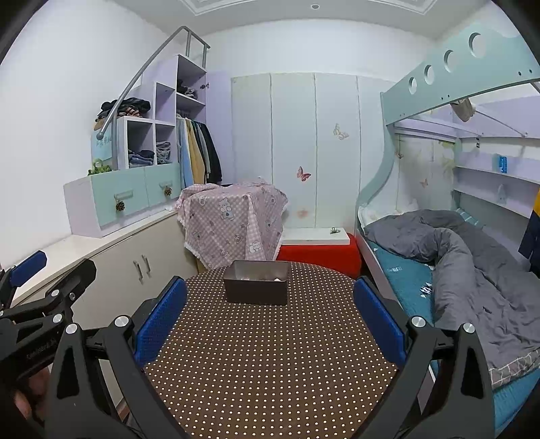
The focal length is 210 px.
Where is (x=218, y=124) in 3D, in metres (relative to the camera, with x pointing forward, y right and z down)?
(1.681, -0.454, -0.855)

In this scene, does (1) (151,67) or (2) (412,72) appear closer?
(2) (412,72)

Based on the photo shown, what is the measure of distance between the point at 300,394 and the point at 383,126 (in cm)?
195.7

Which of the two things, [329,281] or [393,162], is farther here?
[393,162]

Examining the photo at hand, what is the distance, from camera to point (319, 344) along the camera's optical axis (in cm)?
32.1

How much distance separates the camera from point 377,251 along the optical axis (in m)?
1.258

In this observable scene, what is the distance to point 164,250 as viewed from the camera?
1060 millimetres

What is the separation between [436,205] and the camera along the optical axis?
157.4 cm

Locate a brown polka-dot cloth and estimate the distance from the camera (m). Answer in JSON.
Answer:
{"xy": [270, 365], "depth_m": 0.283}

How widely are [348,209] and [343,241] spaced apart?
0.376m

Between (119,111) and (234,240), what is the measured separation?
1.028 metres

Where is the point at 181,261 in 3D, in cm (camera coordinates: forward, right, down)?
(121.7, -55.5, 26.0)

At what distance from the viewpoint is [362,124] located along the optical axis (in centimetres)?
155.8

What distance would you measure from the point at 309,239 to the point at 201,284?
1.215 meters

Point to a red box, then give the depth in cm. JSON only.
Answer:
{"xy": [317, 250], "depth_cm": 157.9}

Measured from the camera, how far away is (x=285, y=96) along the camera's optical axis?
1.605 meters

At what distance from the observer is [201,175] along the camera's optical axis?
1472 millimetres

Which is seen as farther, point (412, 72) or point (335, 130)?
point (335, 130)

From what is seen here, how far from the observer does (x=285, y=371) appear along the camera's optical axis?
10.58 inches

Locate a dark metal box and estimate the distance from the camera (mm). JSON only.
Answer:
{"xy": [255, 283], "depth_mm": 431}
